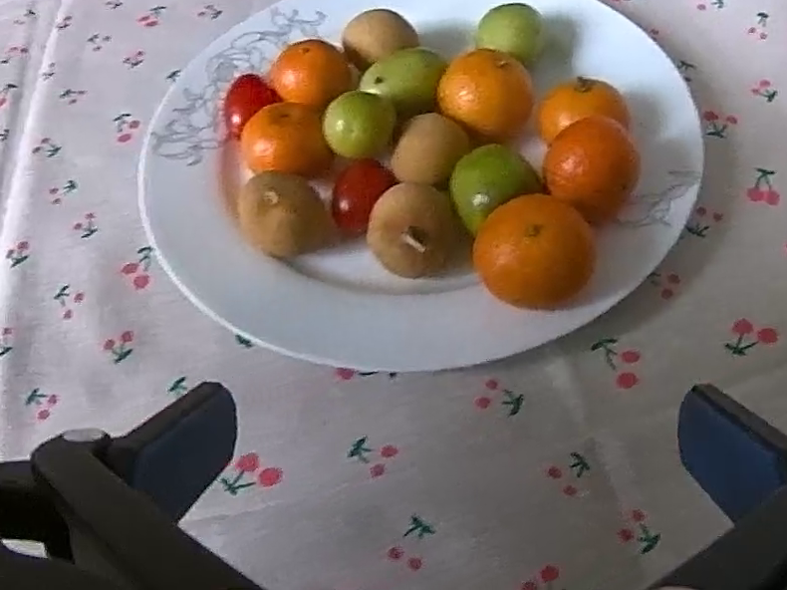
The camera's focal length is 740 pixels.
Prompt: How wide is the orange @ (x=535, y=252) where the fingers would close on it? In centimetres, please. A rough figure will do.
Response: 3cm

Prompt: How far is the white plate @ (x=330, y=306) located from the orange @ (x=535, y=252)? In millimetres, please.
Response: 66mm

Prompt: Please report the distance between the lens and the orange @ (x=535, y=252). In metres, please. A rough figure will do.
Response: 0.20m

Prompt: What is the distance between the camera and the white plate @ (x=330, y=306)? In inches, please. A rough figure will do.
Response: 9in

